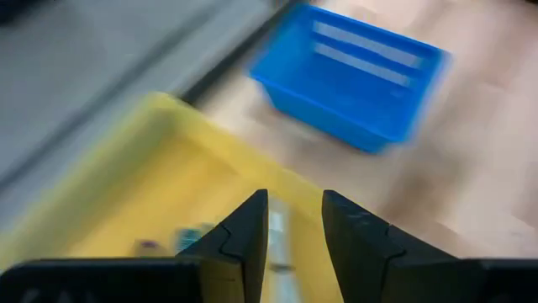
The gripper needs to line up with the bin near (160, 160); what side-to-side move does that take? 12.8 centimetres to the left.
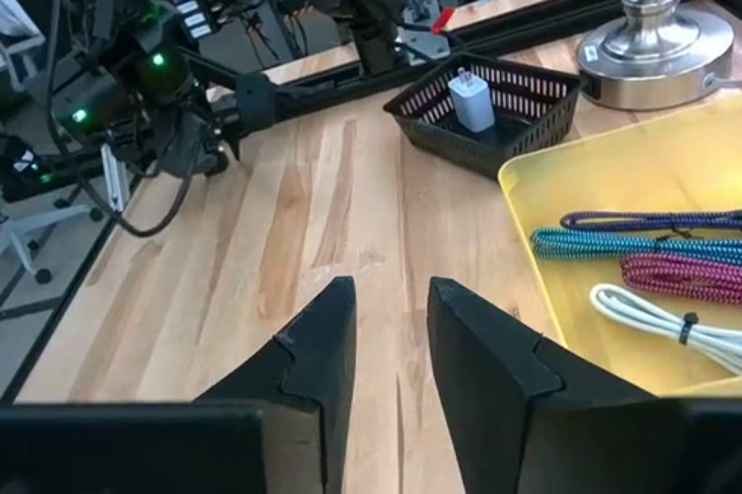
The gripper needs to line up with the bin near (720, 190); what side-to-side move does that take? 25.8 centimetres to the right.
